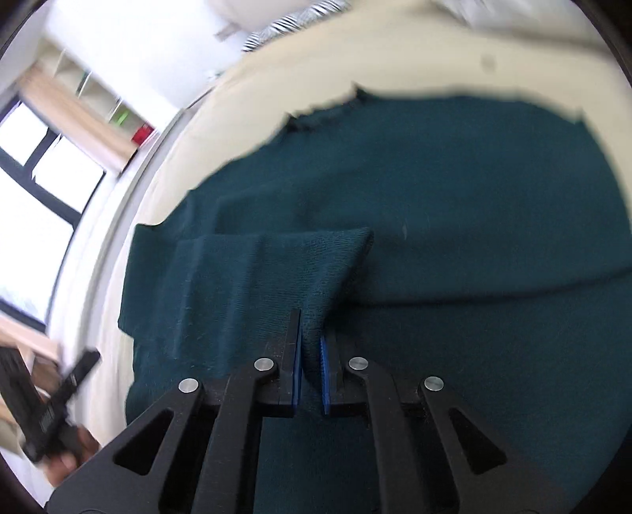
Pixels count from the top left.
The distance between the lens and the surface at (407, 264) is 0.14 m.
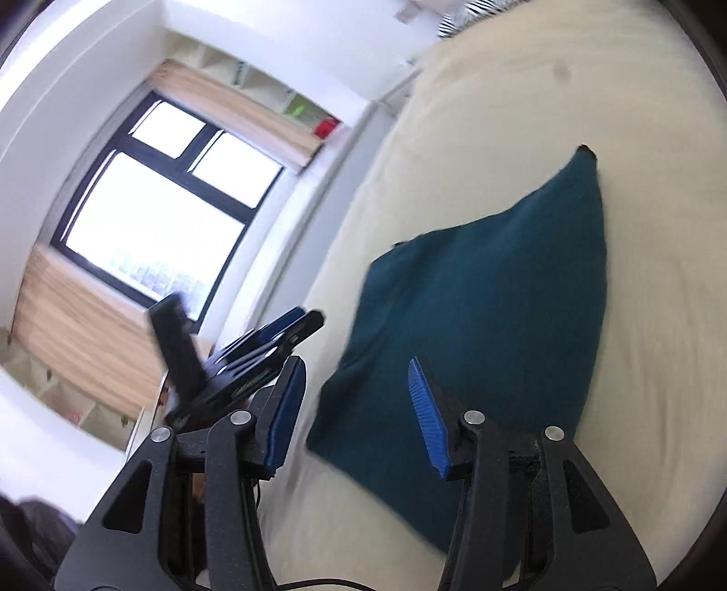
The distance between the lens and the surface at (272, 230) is 2.12 m.
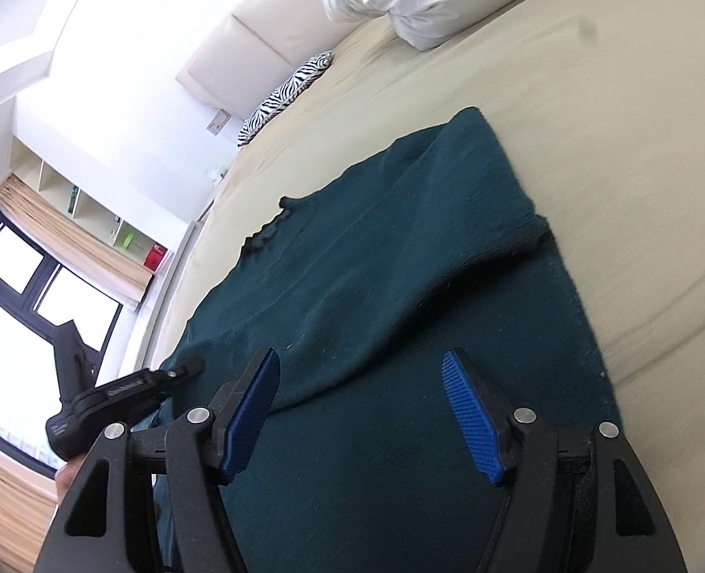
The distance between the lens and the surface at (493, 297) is 0.15 m.
